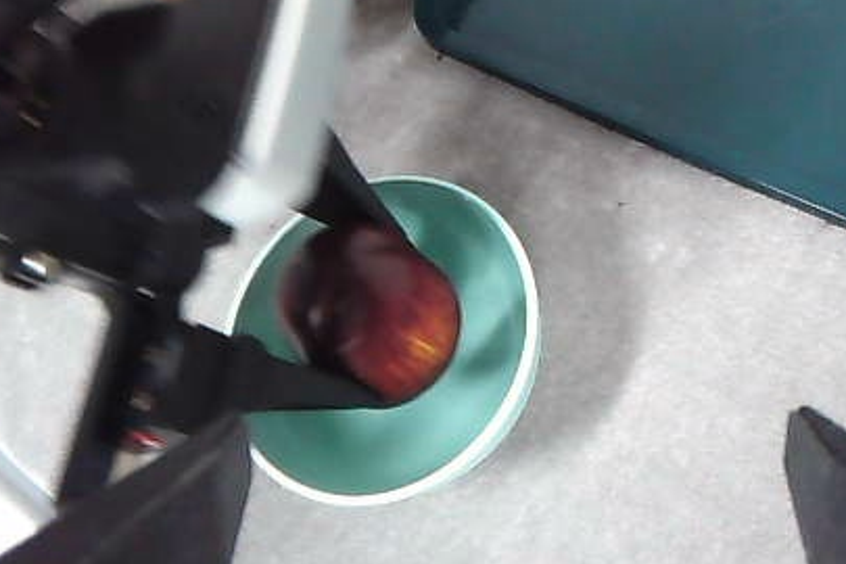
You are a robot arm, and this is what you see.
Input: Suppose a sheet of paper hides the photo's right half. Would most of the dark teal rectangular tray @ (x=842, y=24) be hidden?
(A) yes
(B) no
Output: A
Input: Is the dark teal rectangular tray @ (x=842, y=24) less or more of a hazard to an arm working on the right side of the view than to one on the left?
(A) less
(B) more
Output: B
